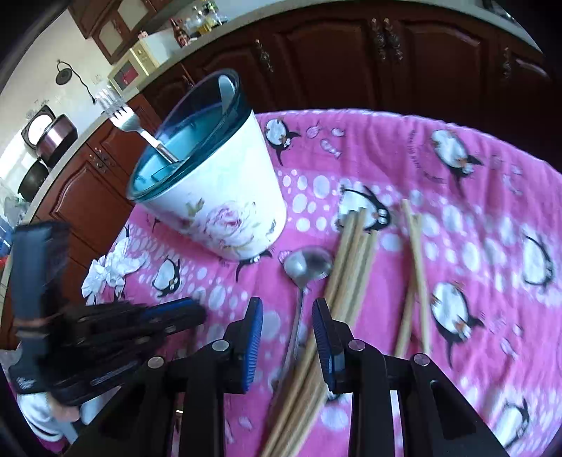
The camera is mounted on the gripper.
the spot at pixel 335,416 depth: 4.4 in.
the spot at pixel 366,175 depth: 7.4 in.
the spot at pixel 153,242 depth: 10.9 in.
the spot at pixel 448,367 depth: 3.9 in.
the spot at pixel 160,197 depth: 4.6 in.
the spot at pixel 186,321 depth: 6.0 in.
